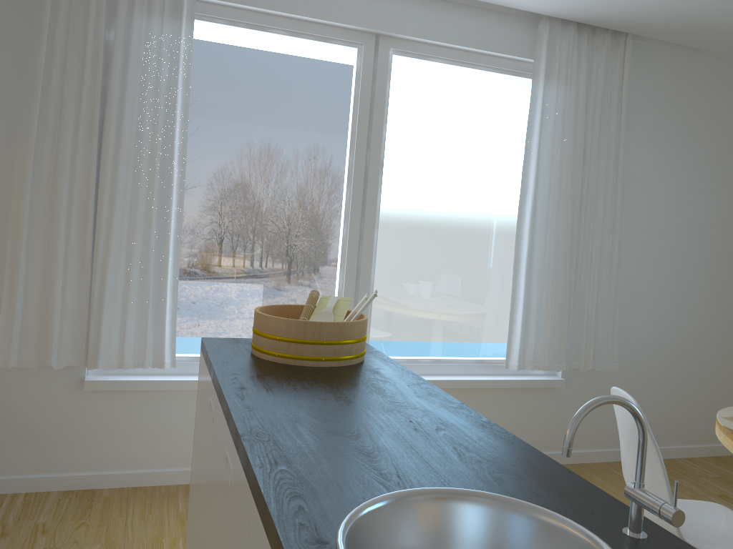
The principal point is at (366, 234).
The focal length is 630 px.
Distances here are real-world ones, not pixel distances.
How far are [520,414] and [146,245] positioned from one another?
7.86 ft

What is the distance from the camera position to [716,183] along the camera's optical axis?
169 inches

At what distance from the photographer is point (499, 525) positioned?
1.05 m

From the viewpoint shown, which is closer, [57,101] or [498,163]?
[57,101]

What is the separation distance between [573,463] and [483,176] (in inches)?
74.9

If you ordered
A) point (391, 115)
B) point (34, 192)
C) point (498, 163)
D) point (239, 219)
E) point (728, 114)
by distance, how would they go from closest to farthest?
point (34, 192)
point (239, 219)
point (391, 115)
point (498, 163)
point (728, 114)

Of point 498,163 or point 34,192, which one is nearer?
point 34,192

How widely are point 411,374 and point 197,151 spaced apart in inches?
74.7

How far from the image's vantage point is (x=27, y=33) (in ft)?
9.60

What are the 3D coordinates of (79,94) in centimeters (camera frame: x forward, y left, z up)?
(295, 134, 66)

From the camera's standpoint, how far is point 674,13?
350 cm

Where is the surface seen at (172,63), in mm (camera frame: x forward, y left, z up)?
(3105, 953, 841)

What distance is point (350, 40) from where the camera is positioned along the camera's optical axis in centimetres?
349

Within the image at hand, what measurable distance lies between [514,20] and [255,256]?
6.72ft

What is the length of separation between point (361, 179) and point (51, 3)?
5.66 ft

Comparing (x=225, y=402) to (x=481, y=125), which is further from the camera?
(x=481, y=125)

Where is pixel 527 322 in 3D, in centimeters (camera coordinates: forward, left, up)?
(378, -96, -53)

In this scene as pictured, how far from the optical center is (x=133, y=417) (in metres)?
3.14

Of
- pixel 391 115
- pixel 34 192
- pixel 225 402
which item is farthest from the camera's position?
pixel 391 115

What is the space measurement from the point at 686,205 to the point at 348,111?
238 cm

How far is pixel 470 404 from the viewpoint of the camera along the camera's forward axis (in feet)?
12.3

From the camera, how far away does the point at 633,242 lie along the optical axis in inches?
161

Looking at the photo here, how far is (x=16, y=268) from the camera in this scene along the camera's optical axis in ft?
9.44
